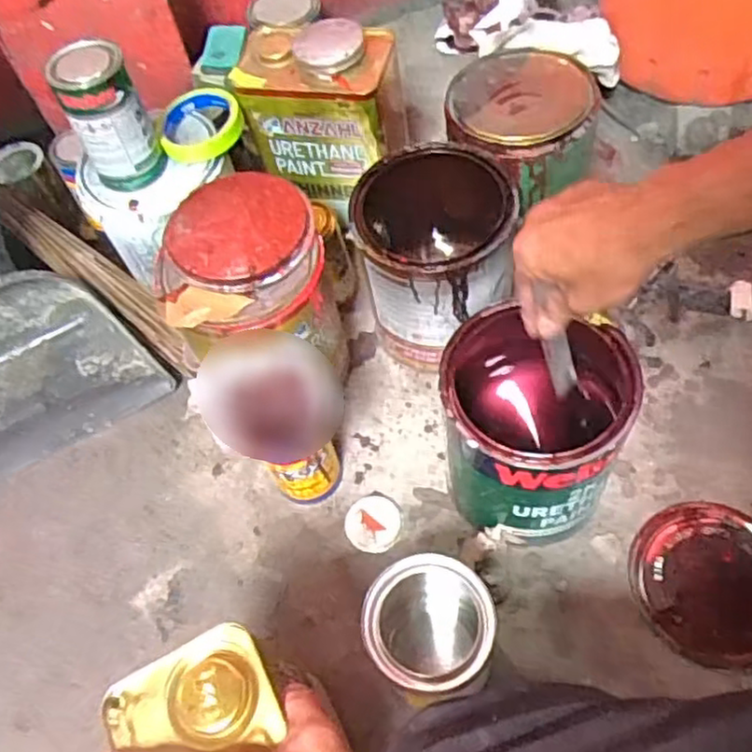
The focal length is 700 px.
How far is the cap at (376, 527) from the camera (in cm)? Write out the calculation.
Edge pixels: (374, 493), (374, 554)
Actual span ≈ 6.4 cm
Span in the image = 554 - 493 = 61 px
Distance from the camera = focal length × actual span / span in the image = 700 × 6.4 / 61 = 73.4 cm
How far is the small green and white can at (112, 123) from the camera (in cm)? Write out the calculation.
Edge pixels: (72, 43), (144, 187)
Actual span ≈ 15.5 cm
Span in the image = √((144 - 72)² + (187 - 43)²) = 161 px
Distance from the camera = focal length × actual span / span in the image = 700 × 15.5 / 161 = 67.4 cm
